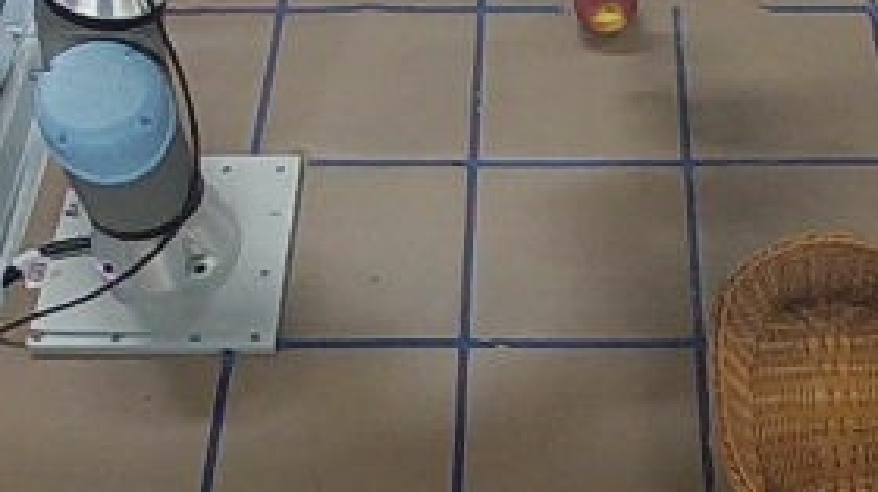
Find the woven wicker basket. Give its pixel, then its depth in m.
(851, 371), 1.139 m
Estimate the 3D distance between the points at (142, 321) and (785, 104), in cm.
75.1
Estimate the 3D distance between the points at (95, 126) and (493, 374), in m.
0.426
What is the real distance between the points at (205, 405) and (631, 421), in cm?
42.3
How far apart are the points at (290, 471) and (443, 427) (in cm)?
15.3
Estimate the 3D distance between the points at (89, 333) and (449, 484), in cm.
40.7
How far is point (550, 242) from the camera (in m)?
1.242
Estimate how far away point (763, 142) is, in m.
1.310
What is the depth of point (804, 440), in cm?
110.8
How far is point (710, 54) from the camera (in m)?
1.382
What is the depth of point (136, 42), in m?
1.063
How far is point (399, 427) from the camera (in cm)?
113.4
